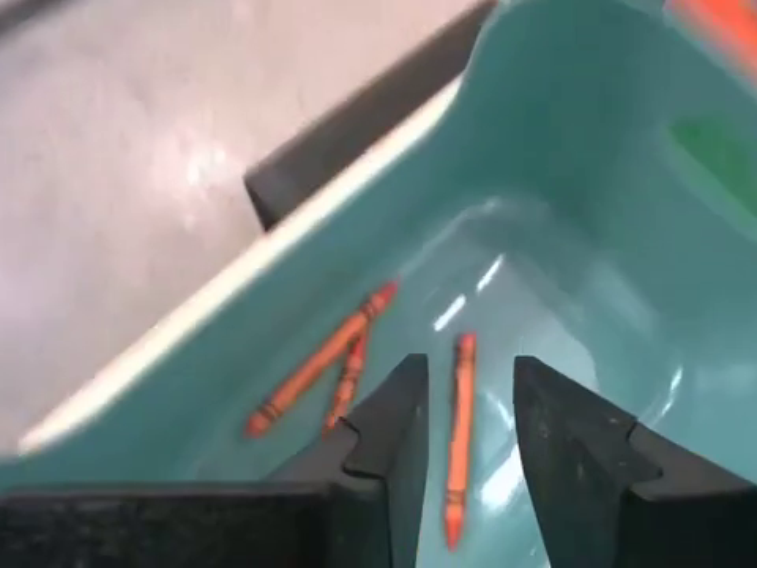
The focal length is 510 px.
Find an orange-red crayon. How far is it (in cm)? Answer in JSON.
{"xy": [350, 330], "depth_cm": 22.9}
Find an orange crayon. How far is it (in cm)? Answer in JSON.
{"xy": [350, 376], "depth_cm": 22.7}
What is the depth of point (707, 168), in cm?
18.4
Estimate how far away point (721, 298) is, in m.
0.221
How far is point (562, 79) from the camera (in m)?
0.187
